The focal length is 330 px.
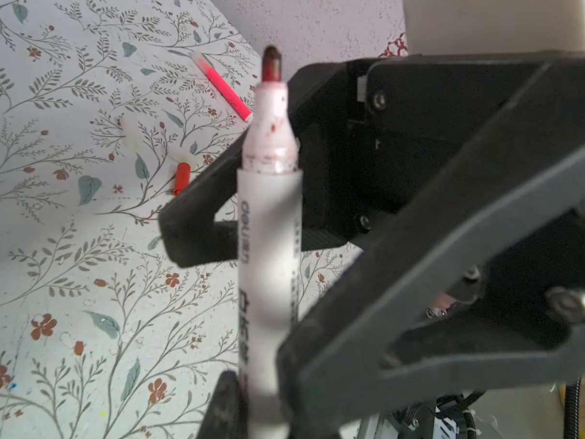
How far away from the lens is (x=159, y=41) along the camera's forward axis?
46.7cm

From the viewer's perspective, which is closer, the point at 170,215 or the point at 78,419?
the point at 170,215

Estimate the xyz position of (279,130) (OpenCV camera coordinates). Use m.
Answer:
(-0.003, -0.019, 0.073)

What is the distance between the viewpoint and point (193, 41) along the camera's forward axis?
52.1 cm

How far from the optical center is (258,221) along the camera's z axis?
0.075 metres

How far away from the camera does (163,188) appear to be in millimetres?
350

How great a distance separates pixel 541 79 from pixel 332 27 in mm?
636

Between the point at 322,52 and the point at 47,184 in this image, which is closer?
the point at 47,184

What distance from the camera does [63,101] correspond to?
0.324m

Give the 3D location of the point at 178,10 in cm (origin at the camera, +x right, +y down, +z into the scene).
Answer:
(-20.0, -34.3, 54.1)

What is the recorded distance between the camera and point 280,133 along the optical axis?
7.3cm

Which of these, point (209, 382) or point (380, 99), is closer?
point (380, 99)

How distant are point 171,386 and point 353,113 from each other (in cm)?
25.1

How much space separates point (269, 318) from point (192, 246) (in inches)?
1.25

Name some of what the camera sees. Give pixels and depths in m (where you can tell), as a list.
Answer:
- small red pen cap (180, 178)
- white pen (268, 236): 0.076 m

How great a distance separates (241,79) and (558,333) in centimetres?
55.9

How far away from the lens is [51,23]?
0.361 metres

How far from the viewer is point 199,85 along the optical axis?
474 mm
